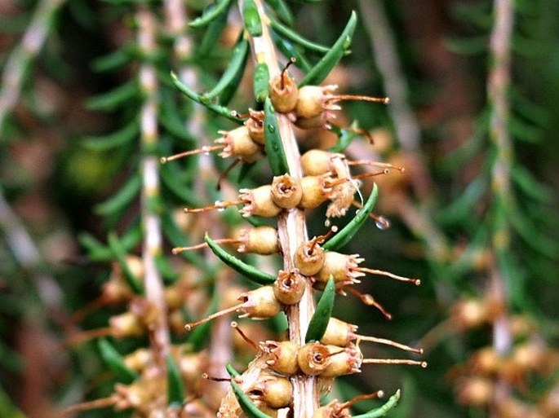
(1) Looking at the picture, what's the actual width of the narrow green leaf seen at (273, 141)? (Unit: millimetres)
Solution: 2
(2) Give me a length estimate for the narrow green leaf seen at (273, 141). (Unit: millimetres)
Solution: 11
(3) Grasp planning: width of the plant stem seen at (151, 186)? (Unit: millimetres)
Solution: 3
